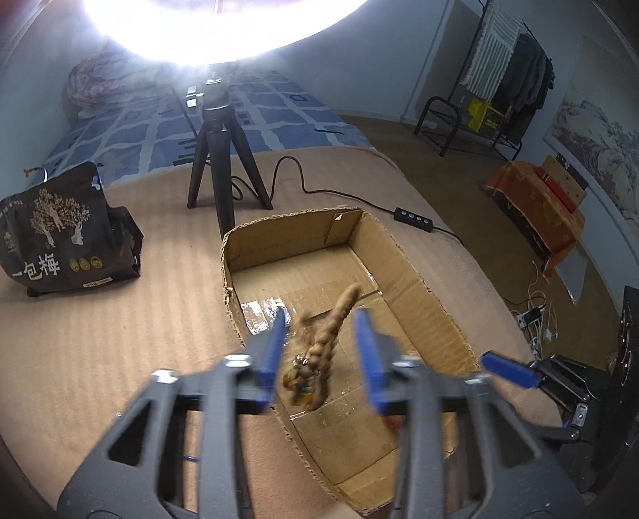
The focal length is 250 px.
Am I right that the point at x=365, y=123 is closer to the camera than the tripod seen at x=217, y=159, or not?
no
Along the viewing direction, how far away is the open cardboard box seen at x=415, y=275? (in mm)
237mm
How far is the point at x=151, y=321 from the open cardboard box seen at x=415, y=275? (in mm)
280mm
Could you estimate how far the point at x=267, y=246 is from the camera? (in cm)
25.6cm
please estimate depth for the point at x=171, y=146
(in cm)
42.8cm
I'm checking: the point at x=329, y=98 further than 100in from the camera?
no
